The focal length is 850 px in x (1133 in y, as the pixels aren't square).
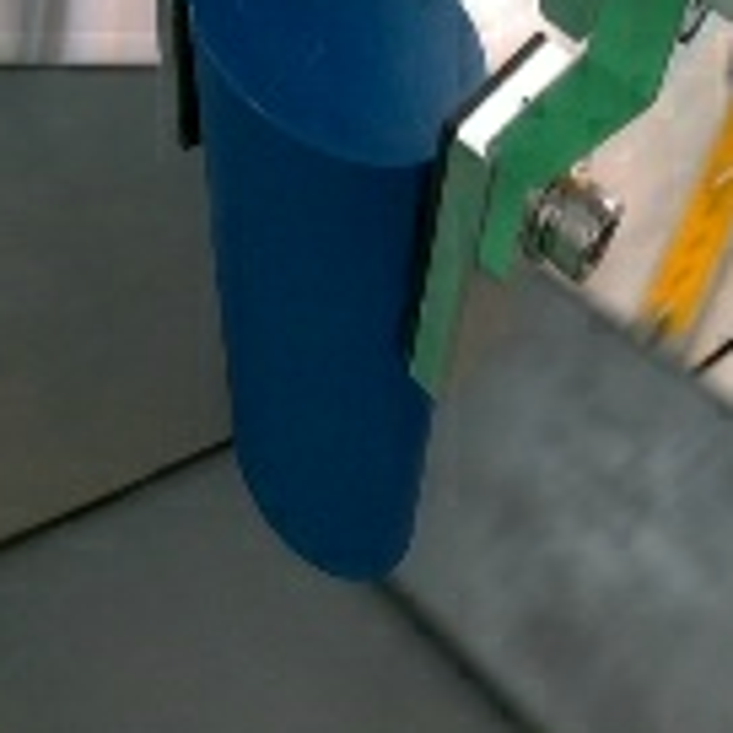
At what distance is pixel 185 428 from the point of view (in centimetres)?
57.2

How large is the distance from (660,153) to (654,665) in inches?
11.42

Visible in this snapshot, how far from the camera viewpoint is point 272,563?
54.1 centimetres

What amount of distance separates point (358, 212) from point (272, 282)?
0.019m

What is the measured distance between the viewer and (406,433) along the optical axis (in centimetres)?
15.5

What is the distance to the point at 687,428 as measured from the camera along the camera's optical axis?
564 mm

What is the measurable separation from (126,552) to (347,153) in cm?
42.6

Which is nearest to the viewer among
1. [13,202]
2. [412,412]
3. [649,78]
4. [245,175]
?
[649,78]

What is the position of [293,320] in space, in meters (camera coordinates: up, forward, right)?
(0.005, 0.133, -0.012)

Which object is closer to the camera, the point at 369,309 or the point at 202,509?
the point at 369,309

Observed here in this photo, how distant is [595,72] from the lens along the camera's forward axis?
9.9cm

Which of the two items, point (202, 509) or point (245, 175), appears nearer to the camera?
point (245, 175)

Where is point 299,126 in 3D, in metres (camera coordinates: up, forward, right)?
(0.024, 0.113, -0.009)

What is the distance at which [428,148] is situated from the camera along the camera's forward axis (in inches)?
4.55

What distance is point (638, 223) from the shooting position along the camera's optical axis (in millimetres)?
667

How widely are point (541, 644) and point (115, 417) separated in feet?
0.937

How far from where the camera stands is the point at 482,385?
0.595 meters

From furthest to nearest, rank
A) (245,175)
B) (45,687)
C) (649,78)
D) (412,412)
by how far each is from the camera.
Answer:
(45,687) > (412,412) > (245,175) > (649,78)

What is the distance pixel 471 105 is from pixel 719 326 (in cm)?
60.3

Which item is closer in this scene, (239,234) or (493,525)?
(239,234)

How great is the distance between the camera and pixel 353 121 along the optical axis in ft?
0.379

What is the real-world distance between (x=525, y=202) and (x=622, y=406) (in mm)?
491

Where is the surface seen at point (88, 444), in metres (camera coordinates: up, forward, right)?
(-0.036, 0.507, -0.172)
